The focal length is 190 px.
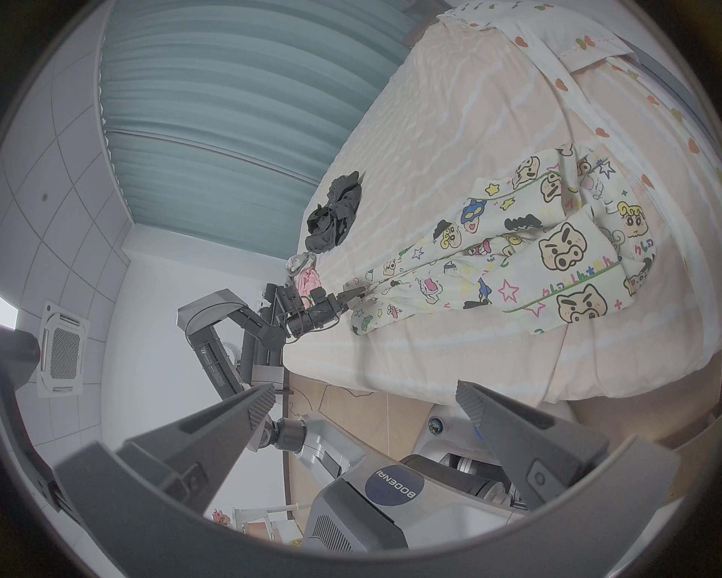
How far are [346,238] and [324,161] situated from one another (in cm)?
125.9

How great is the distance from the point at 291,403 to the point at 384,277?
9.750 feet

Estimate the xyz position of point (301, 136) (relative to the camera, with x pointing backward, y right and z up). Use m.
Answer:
(-1.292, -0.480, 1.247)

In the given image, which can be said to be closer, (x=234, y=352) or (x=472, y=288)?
(x=472, y=288)

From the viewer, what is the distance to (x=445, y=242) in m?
0.298

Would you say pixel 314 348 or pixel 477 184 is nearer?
pixel 477 184

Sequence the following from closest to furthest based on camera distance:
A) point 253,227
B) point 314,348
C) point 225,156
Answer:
point 314,348
point 225,156
point 253,227

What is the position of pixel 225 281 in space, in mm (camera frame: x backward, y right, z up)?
(-2458, -1949, 113)

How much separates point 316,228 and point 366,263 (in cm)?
55.0

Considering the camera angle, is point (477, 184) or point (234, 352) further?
point (234, 352)

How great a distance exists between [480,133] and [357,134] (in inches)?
39.77

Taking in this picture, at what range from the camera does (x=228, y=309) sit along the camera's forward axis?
1.170 ft

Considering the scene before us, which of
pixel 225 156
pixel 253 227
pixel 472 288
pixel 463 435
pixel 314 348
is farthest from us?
pixel 253 227

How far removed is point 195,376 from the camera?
1.984 meters

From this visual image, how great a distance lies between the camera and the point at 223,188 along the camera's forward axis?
1654 mm

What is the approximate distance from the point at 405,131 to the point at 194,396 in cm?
335.6

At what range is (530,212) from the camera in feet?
0.533

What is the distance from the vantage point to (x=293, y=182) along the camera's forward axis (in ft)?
5.610

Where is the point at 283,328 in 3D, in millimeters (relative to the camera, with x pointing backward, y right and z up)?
(-421, -175, -89)

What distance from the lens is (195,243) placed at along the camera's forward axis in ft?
7.516

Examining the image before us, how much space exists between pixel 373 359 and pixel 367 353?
3.0cm

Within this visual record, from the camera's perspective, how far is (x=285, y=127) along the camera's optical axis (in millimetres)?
1208

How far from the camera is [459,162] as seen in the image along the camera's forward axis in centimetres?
30.9
